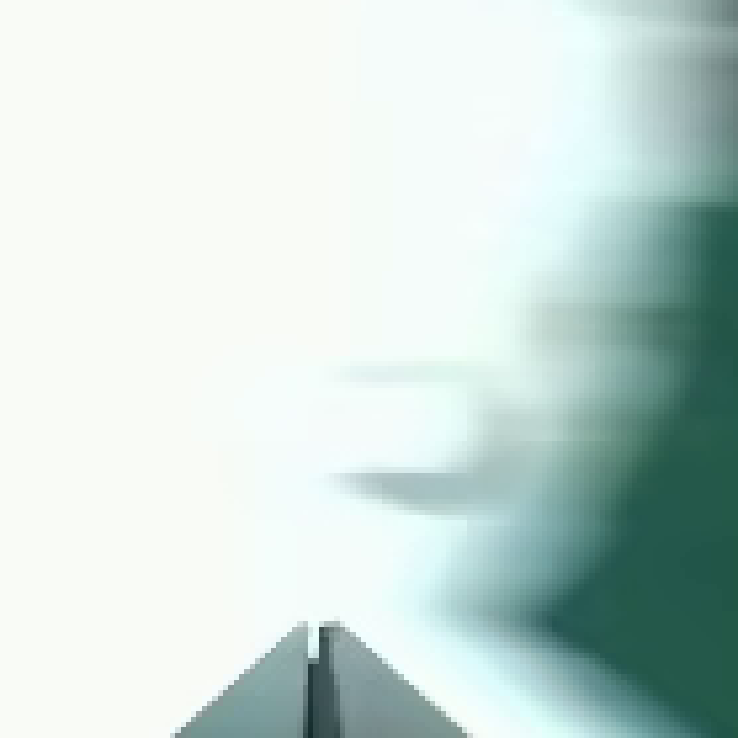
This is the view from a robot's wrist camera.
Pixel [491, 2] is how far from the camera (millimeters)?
Approximately 521 mm.
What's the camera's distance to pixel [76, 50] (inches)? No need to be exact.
Approximately 21 in.
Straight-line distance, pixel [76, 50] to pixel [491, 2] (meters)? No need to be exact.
Approximately 0.18 m.
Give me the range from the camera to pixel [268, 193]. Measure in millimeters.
Approximately 500 mm.
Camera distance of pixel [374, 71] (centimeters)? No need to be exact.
Approximately 52 cm.
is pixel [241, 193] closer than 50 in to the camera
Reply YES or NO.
YES.
